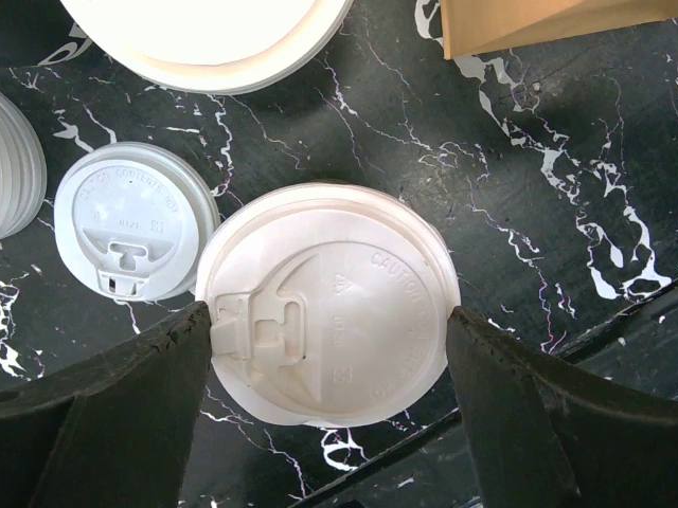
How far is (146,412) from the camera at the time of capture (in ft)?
0.312

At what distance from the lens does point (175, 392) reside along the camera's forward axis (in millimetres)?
112

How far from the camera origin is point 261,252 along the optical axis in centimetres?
13.7

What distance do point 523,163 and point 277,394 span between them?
183 mm

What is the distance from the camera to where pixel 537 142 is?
245 mm

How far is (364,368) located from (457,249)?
0.137 metres

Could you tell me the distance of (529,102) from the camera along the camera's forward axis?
9.40 inches

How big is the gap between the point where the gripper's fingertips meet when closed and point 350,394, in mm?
28

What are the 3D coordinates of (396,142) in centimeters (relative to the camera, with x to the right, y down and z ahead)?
(3.1, -5.9, 24.5)

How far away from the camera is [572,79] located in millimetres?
235

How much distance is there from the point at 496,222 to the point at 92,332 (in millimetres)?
251

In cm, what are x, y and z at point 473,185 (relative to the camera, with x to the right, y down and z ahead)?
(7.4, -3.8, 25.2)

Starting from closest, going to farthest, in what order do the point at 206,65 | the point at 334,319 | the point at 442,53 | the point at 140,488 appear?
the point at 140,488
the point at 206,65
the point at 334,319
the point at 442,53

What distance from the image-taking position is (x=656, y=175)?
25.1cm

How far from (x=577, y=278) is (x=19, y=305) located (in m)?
0.336

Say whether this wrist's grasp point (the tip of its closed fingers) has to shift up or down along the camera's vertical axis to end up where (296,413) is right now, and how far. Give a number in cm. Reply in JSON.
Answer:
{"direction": "down", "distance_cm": 3.4}

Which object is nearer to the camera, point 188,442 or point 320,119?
point 188,442

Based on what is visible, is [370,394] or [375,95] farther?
[375,95]

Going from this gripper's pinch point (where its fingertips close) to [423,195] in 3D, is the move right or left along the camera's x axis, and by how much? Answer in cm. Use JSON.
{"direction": "right", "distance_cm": 5.0}

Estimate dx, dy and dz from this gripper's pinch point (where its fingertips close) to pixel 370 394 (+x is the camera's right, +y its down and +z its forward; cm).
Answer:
(1.4, 2.7, 0.1)

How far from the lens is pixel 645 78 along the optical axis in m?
0.235

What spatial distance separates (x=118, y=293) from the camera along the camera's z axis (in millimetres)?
251

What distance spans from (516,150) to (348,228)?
0.153 m

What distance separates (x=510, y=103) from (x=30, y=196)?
10.22 inches

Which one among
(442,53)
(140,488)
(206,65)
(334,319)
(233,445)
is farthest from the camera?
(233,445)

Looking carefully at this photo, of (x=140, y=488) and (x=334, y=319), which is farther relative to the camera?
(x=334, y=319)

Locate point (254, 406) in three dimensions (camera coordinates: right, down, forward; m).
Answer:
(-0.028, 0.051, 0.152)
